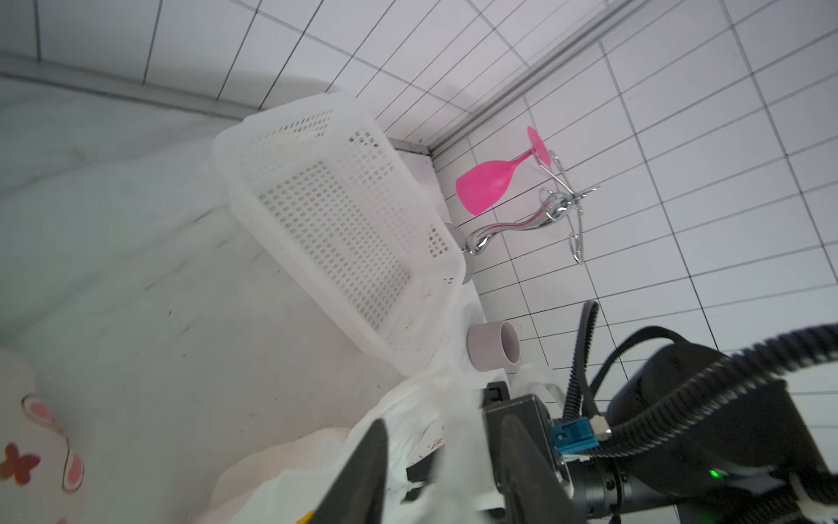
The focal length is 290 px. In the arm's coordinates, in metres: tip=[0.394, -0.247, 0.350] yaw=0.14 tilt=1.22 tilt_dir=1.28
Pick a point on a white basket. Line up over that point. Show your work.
White basket: pixel (327, 199)
Where the gripper would land: (177, 448)
Gap right in the picture ≈ 0.074 m
Gap up in the picture ≈ 0.330 m
Picture right, in the arm's axes = (cos(yaw), sin(yaw)) = (cos(0.14), sin(0.14)) = (0.990, 0.140)
Picture up, in the arm's axes = (-sin(yaw), cos(yaw)) = (-0.140, 0.990)
Move = gap right × picture right + gap up × picture up = 0.074 × (0.990, 0.140) + 0.330 × (-0.140, 0.990) = (0.027, 0.337) m
New position = tip + move = (0.394, -0.247) + (0.027, 0.337) = (0.421, 0.090) m
Distance to move = √(0.027² + 0.337²) = 0.338 m
Lined up already (within 0.02 m)? 0.338 ≥ 0.02, so no
